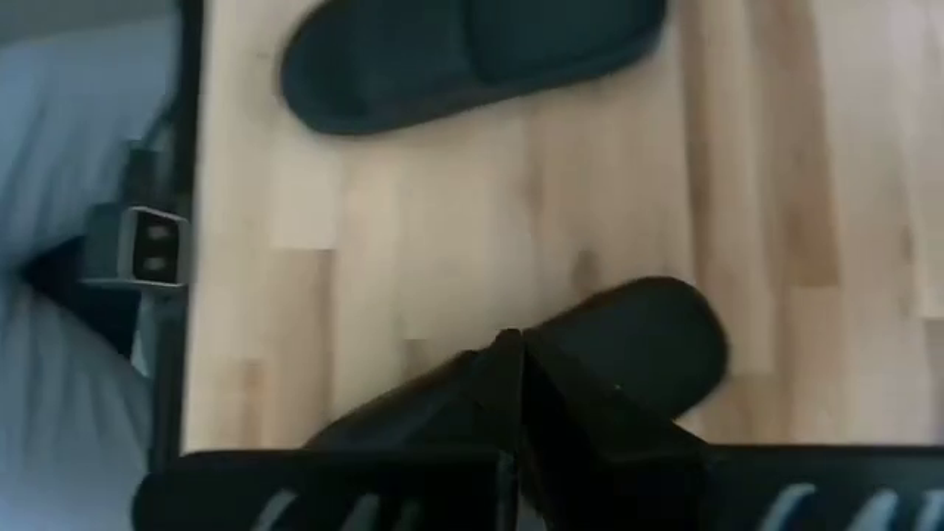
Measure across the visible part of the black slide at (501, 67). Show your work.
Real span: about 20.8 cm
Edges: (282, 67), (621, 67)
Span in the image = 621 - 282 = 339 px
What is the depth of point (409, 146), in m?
0.304
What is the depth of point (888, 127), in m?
0.292
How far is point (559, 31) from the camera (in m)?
0.280
